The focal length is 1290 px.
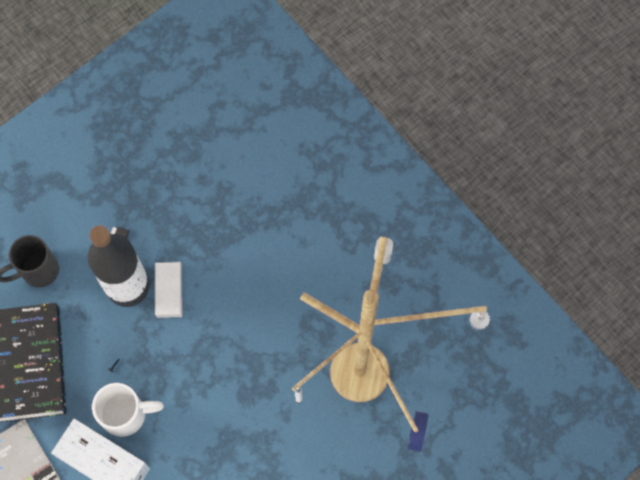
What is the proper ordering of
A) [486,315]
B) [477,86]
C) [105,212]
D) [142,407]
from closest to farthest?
1. [486,315]
2. [142,407]
3. [105,212]
4. [477,86]

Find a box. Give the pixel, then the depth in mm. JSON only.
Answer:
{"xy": [97, 455], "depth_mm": 2080}

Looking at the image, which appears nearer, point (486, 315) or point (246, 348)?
point (486, 315)

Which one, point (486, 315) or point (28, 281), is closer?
point (486, 315)

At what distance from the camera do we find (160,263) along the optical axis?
2.23 m

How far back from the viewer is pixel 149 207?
228.4 centimetres

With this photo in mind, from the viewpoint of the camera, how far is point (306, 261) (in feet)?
7.40

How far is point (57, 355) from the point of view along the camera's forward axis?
2170 mm

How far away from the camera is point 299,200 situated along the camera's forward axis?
2.29m

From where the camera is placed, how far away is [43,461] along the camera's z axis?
7.023ft

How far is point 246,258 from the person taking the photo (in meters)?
2.26

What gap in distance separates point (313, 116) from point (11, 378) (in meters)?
0.70

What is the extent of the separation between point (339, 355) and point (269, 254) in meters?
0.22

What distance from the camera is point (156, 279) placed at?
7.293 ft

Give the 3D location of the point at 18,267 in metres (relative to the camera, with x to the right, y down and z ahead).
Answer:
(-0.519, 0.047, 2.211)

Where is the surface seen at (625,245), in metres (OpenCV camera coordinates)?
(0.730, 0.013, 3.071)

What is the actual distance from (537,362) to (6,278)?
3.026 feet

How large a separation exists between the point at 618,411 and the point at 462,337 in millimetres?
290
